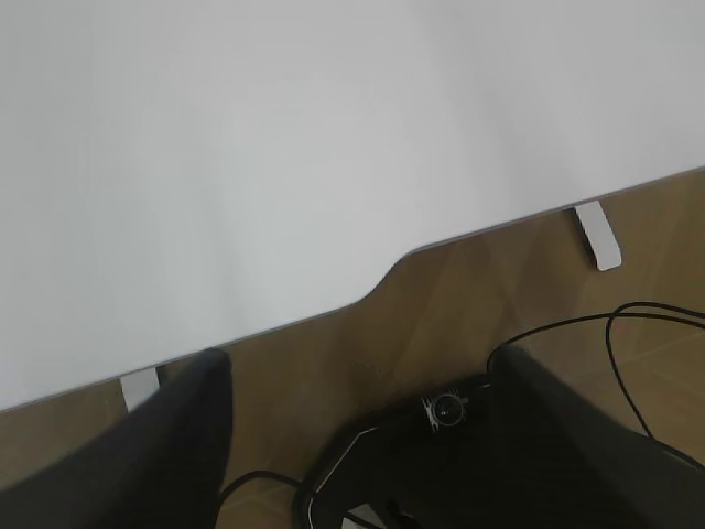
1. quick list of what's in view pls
white tabletop, brown wood floor, black cables, black bag-like item, light grey table supports, dark gripper fingers
2. Measure how much further back the brown wooden floor at x=463, y=298 is relative to the surface at x=379, y=104. Measure in inches. Round it. Return JSON.
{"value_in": 30}
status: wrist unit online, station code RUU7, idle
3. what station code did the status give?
The station code is RUU7.
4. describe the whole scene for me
The camera looks down at an empty white tabletop whose stepped edge runs diagonally across the view. Below it is a brown wooden floor with thin black cables and a black bag-like item with a light trim line. Two dark, blurry gripper fingers show at the bottom.
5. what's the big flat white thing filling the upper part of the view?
It looks like a white tabletop with a notched, curved front edge.
